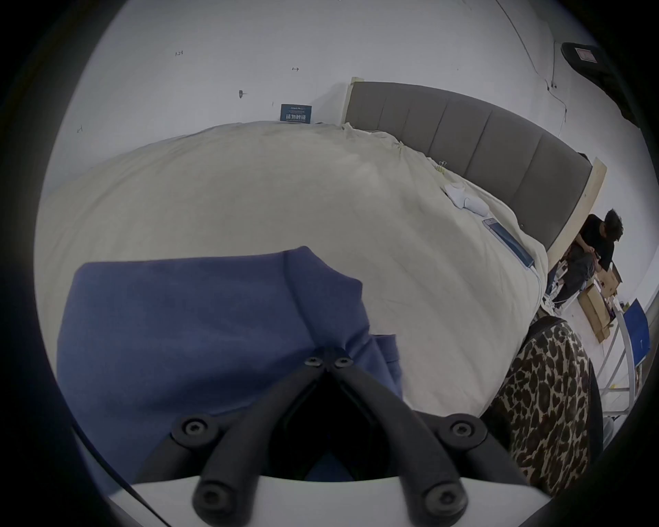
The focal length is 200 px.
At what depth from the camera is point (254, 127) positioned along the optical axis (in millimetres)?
605

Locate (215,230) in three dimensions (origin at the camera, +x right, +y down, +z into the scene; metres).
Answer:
(-0.126, -0.037, 0.187)

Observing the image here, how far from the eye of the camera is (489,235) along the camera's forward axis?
31.0 centimetres

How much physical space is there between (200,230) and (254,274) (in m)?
0.10

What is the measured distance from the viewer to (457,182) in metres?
0.44

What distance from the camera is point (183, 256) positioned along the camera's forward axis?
156 mm

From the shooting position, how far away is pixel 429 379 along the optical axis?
0.12 metres

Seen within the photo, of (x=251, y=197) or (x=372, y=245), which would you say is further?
(x=251, y=197)

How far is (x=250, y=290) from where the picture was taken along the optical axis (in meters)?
0.14

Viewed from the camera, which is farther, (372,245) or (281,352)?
(372,245)

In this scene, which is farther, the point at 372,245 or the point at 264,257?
the point at 372,245

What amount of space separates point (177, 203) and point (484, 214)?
0.61 metres

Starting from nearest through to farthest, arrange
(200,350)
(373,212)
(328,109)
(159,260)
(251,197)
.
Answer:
(200,350) < (159,260) < (251,197) < (373,212) < (328,109)

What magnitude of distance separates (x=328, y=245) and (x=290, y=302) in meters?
0.08

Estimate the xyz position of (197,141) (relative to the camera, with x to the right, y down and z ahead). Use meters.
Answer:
(-0.421, -0.393, 0.443)

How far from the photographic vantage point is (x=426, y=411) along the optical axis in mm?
102

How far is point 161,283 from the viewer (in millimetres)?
126

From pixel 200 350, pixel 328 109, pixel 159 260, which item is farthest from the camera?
pixel 328 109

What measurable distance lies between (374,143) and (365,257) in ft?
1.92

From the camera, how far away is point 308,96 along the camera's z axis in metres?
0.82

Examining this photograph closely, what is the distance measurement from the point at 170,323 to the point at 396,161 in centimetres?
55.5

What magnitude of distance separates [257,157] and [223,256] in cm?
27.7

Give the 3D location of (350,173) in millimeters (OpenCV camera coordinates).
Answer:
(38, -173, 343)
